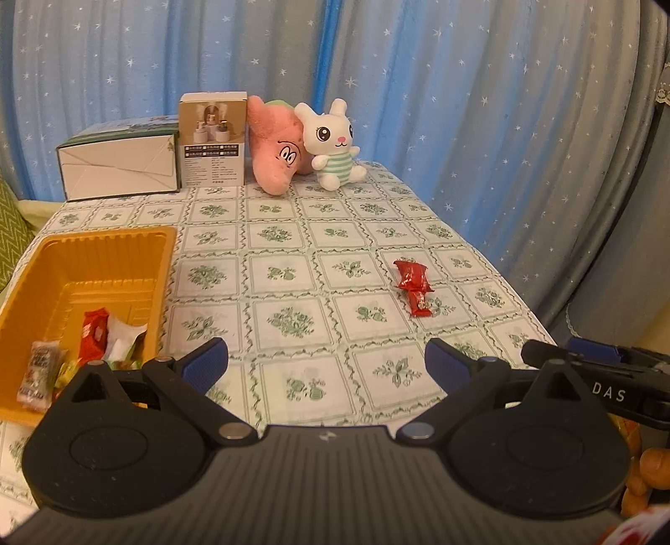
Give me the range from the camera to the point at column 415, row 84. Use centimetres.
That's 75.4 cm.
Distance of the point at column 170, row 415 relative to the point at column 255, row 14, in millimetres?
About 891 mm, straight-line.
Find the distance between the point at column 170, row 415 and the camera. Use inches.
Its depth is about 2.4 in.
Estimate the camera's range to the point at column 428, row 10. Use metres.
0.612 m from the camera.
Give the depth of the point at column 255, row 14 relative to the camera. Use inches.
Roughly 23.9 in from the viewpoint.
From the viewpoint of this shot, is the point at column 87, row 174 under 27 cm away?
Nope
